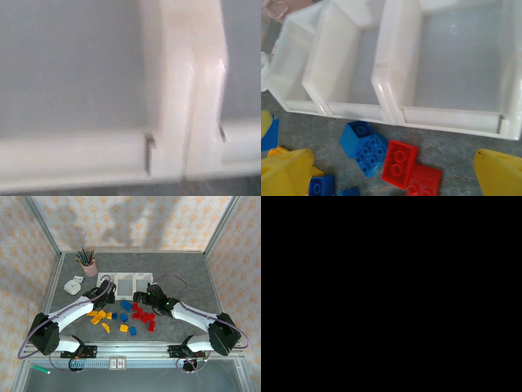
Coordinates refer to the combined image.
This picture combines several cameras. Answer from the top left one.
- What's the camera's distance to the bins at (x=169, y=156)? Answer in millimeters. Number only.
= 162
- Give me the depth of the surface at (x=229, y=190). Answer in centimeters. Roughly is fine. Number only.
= 20
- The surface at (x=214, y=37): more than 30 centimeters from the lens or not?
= Nope.
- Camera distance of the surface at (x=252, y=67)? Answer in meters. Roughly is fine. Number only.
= 0.21
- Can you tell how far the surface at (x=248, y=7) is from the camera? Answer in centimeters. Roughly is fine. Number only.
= 21
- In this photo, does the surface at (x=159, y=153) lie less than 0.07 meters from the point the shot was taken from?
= Nope.
